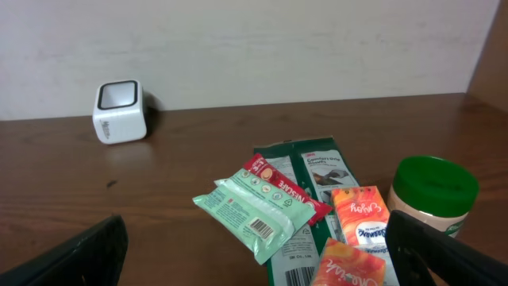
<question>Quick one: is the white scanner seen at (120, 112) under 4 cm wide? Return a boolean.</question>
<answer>False</answer>
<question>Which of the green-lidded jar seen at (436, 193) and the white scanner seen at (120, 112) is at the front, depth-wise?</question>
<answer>The green-lidded jar.</answer>
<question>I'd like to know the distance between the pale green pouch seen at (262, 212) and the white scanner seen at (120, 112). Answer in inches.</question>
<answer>13.3 in.</answer>
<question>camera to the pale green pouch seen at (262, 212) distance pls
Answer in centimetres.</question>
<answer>29.1 cm.</answer>
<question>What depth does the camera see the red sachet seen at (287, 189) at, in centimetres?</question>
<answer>33.1 cm.</answer>
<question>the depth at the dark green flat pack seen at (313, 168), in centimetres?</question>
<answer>37.2 cm.</answer>
